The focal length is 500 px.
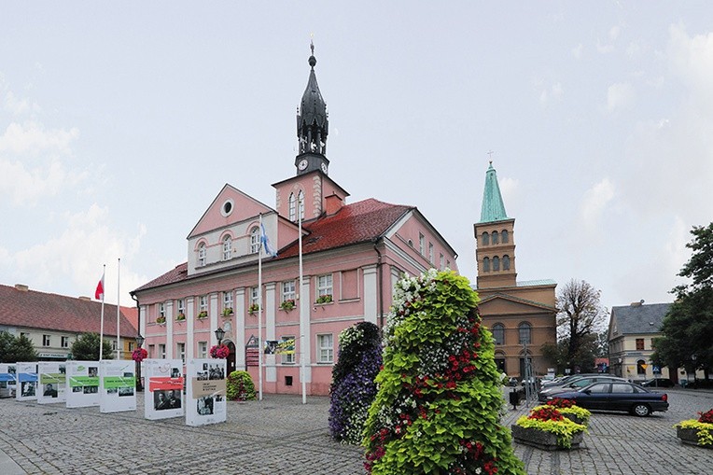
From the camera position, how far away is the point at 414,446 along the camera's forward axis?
5.91 meters

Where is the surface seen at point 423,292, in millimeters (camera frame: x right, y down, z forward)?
(883, 729, 6621)

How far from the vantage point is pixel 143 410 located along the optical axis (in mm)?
21156

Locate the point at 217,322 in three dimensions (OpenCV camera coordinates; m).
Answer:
(-9.44, 5.79, 34.09)

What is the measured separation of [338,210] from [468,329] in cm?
3082

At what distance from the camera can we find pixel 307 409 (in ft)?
67.5

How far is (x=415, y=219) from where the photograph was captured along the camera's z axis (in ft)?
111

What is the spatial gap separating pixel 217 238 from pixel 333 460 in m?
28.1

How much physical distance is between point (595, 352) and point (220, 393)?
205ft

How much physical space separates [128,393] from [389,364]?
18.1 metres

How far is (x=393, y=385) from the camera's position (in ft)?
20.9

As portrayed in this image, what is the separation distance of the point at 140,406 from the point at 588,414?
19.1 metres

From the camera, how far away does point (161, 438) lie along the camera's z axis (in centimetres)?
1317

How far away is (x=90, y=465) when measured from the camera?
983 centimetres

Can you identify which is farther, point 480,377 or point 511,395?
point 511,395

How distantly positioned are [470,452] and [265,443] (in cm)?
744

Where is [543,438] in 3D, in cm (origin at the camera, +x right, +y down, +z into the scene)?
(416, 446, 1112)

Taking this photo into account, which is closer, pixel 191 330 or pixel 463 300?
pixel 463 300

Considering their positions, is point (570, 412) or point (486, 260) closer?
point (570, 412)

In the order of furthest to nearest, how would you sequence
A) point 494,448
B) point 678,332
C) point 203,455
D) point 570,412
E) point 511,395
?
1. point 678,332
2. point 511,395
3. point 570,412
4. point 203,455
5. point 494,448

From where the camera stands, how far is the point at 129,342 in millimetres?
66688

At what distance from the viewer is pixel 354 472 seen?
8.83 metres

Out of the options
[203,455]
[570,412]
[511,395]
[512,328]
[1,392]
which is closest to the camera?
[203,455]
